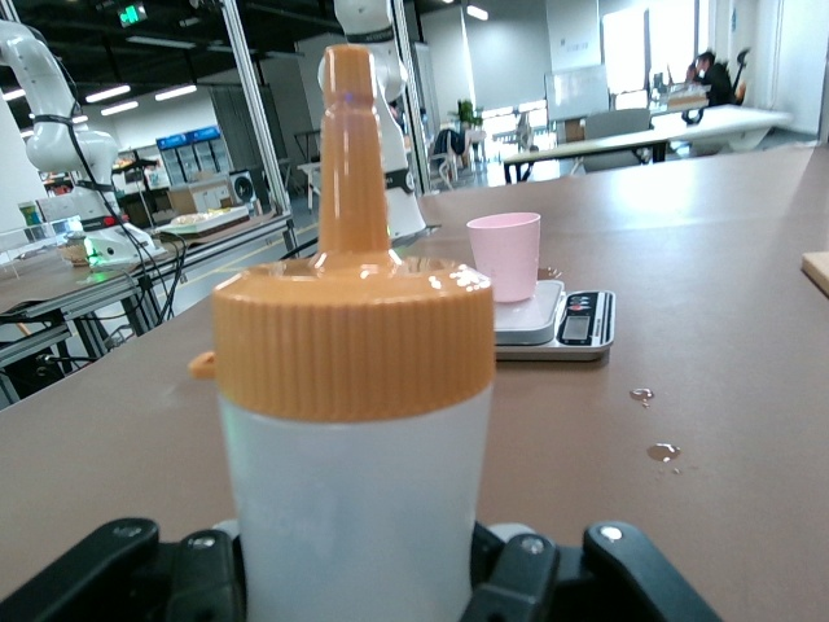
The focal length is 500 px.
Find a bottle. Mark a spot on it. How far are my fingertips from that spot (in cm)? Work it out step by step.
Where the fingertips would meet: pixel (384, 495), depth ≈ 16.4 cm
Bottle: pixel (352, 363), depth ≈ 7.4 cm
Forward = object depth - fingertip depth = 7.4 - 16.4 = -9.0 cm
Right of the fingertips ≈ 0.1 cm
Down from the fingertips ≈ -5.2 cm
Distance = sqrt(forward^2 + right^2 + down^2) = sqrt((-9.0)^2 + 0.1^2 + (-5.2)^2) = 10.4 cm
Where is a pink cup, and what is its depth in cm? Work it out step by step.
Position in the image: (505, 239)
Opposite edges: (474, 257), (538, 257)
Size in the image = 538 - 474 = 64 px
Actual size ≈ 6.5 cm
Depth = focal length * actual size / size in the image = 500 * 6.5 / 64 = 50.8 cm
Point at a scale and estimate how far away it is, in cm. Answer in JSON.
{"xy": [557, 324], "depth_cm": 49.7}
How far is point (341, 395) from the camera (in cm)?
7.4
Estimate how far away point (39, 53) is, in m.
1.37
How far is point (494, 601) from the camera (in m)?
0.09
